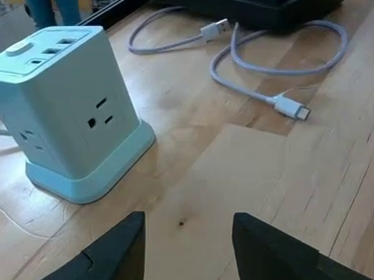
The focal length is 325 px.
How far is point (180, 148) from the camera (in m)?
0.23
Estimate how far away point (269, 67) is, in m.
0.28
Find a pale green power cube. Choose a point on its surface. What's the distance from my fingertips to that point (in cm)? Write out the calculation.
Where the fingertips would meet: pixel (190, 226), depth ≈ 11.0 cm
Pale green power cube: pixel (68, 106), depth ≈ 18.3 cm
Forward = object depth - fingertip depth = 18.3 - 11.0 = 7.3 cm
Right of the fingertips ≈ -6.2 cm
Down from the fingertips ≈ -5.5 cm
Distance = √(forward² + right² + down²) = √(7.3² + (-6.2)² + (-5.5)²) = 11.0 cm
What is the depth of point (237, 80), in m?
0.27
